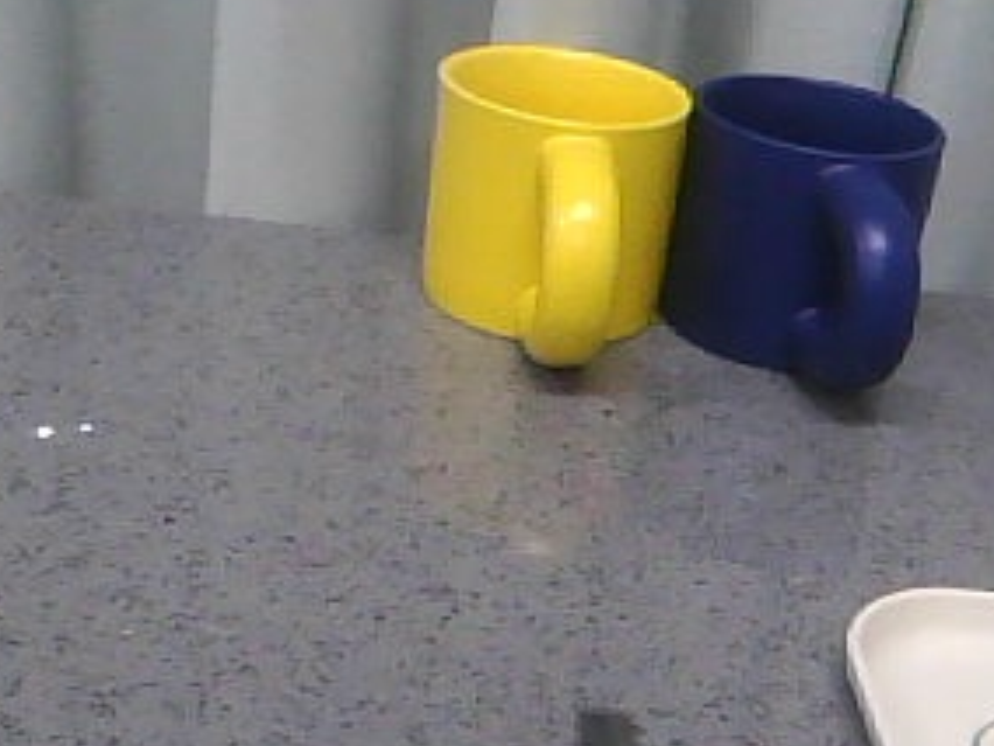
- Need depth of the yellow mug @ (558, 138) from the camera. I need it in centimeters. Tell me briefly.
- The distance from the camera to the yellow mug @ (558, 138) is 55.9 centimeters.
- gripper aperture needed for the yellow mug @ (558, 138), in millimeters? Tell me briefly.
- The true width of the yellow mug @ (558, 138) is 84 millimeters.
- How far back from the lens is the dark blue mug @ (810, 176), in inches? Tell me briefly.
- The dark blue mug @ (810, 176) appears at a camera distance of 22.2 inches.
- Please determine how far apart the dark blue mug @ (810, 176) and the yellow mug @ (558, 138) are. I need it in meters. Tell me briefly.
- The distance of the dark blue mug @ (810, 176) from the yellow mug @ (558, 138) is about 0.084 meters.
